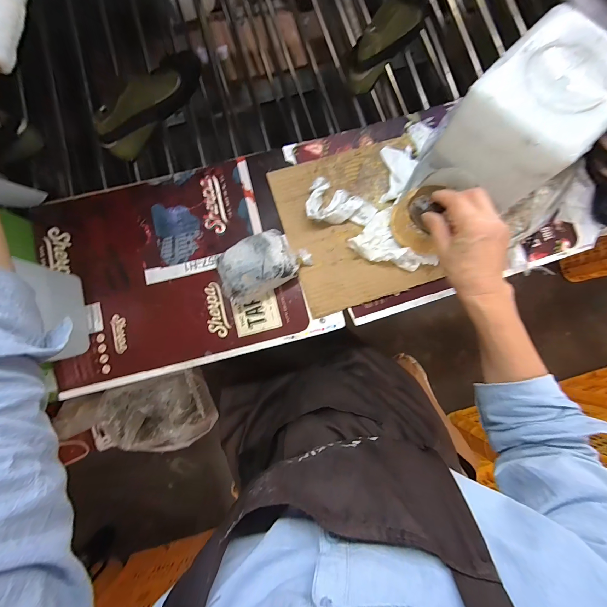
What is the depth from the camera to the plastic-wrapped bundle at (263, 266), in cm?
41.9
